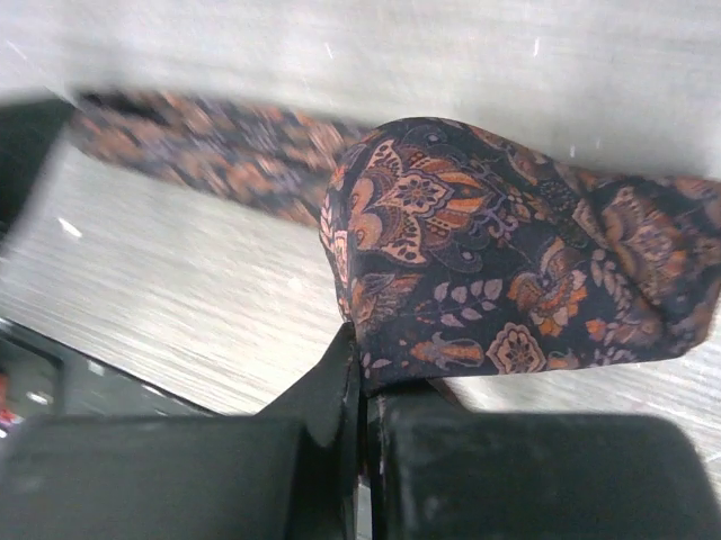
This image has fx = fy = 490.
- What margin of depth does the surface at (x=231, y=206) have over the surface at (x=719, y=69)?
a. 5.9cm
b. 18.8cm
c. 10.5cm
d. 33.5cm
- c.
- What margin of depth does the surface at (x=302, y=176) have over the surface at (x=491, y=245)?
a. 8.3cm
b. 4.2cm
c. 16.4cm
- c.
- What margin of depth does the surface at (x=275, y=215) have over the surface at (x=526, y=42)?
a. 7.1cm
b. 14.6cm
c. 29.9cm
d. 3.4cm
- a.
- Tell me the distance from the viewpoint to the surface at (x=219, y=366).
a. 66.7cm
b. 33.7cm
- b.
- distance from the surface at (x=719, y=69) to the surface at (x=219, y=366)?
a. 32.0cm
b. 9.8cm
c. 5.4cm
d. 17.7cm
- a.
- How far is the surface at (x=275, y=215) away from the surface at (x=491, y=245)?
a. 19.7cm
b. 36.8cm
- a.
